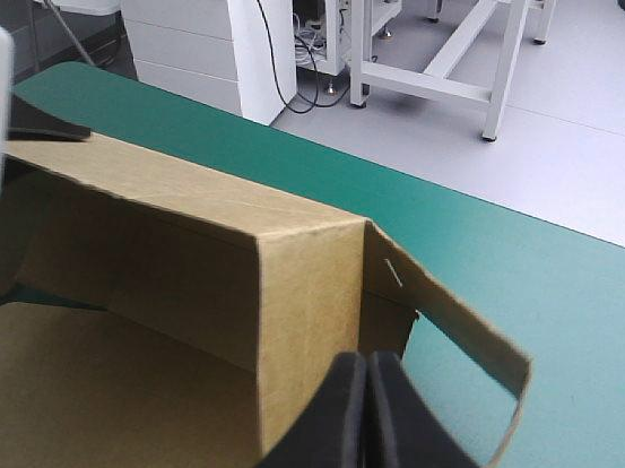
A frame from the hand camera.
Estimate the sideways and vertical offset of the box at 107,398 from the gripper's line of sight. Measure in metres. The sideways and vertical offset from the gripper's axis to the box at 107,398 is 0.192 m to the left and 0.186 m down.
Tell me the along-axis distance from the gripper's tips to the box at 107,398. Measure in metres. In the gripper's forward direction, the gap from the tips to the box at 107,398 measures 0.253 m.
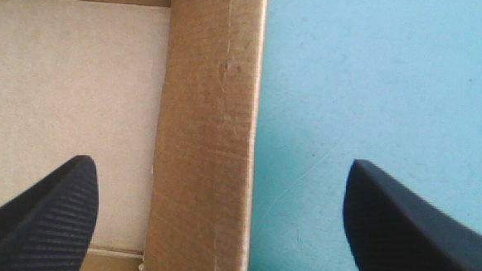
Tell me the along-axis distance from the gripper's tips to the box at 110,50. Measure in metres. In the gripper's forward direction, the gap from the tips to the box measures 0.176 m.
